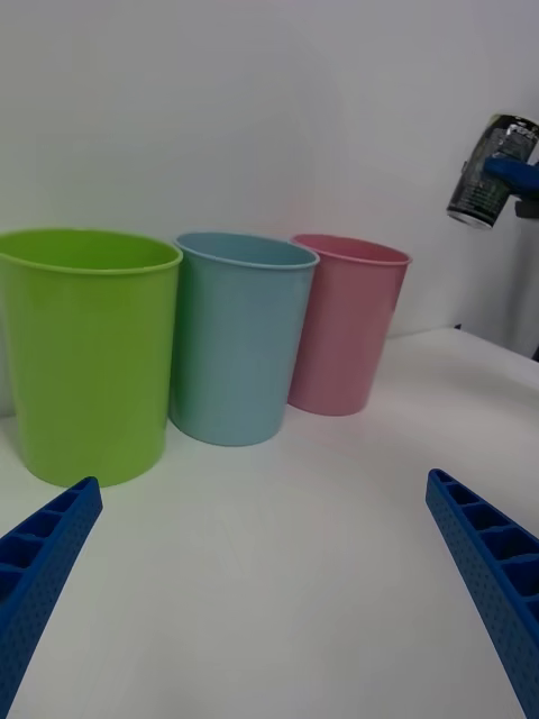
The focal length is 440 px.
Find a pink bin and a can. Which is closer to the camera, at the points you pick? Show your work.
Pink bin: at (343, 327), depth ≈ 56.2 cm
Can: at (484, 175), depth ≈ 44.0 cm
Compare the depths: 44.0 < 56.2
Answer: can
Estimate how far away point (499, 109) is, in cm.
83.6
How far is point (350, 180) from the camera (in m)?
0.691
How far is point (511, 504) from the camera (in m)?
0.483
